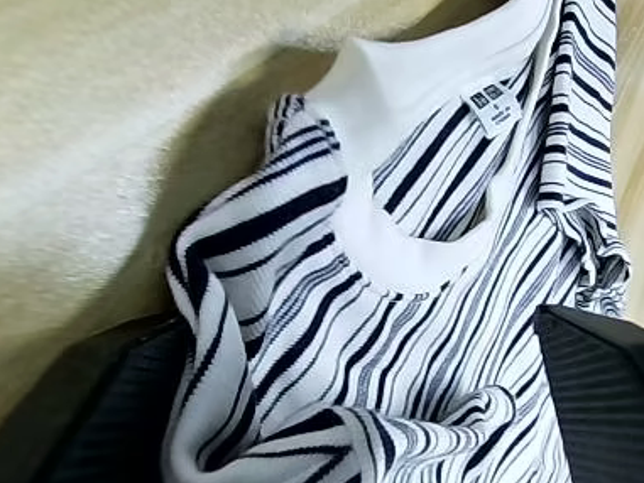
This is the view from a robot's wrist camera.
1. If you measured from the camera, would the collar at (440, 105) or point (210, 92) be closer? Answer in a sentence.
Of the collar at (440, 105) and point (210, 92), the one in front from the camera's view is point (210, 92).
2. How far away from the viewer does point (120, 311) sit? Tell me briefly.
The z-distance from the camera to point (120, 311) is 3.3 inches.
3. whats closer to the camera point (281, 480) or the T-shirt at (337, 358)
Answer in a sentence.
Between point (281, 480) and the T-shirt at (337, 358), the one more in the foreground is point (281, 480).
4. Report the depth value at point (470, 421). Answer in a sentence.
Relative to the camera, point (470, 421) sits at a depth of 5.8 inches.
